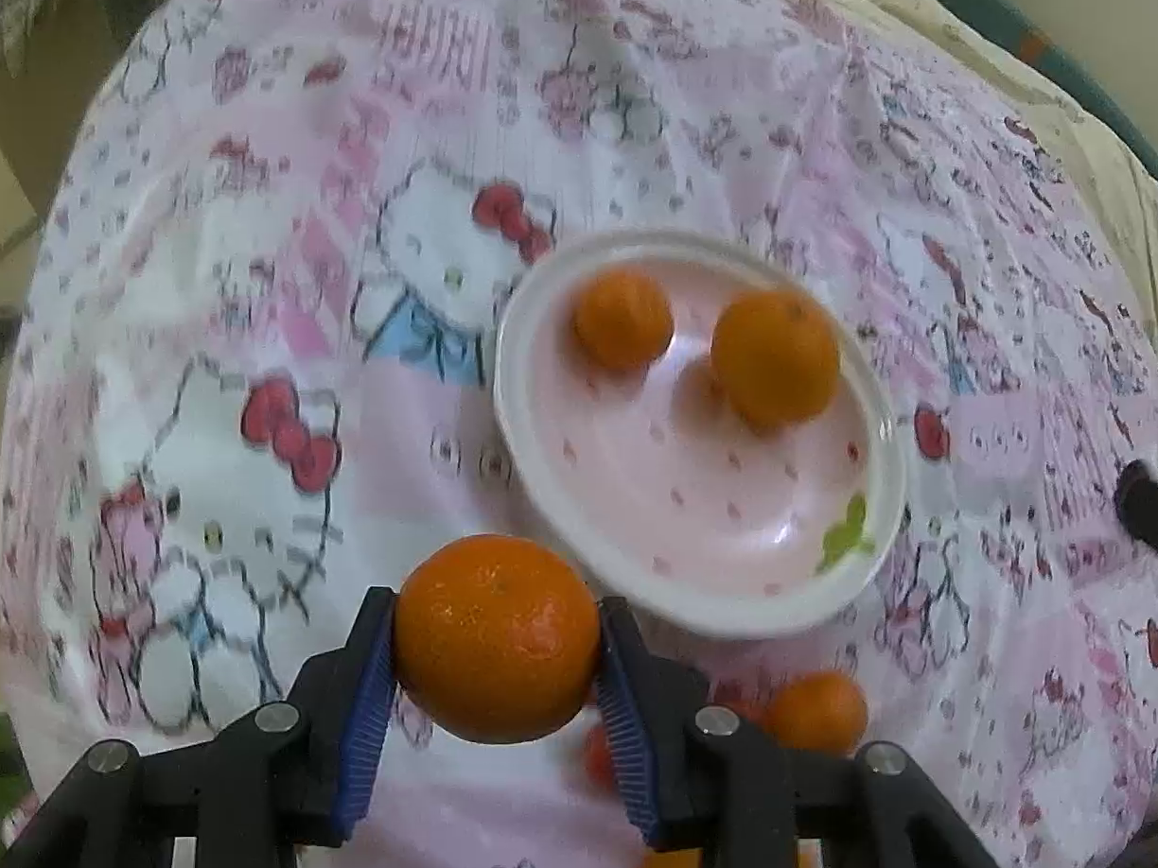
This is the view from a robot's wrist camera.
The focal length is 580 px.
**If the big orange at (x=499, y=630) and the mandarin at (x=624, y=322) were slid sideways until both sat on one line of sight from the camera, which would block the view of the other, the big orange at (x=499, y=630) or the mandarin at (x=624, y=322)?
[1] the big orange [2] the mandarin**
1

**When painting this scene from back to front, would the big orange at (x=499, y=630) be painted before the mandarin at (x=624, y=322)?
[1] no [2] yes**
1

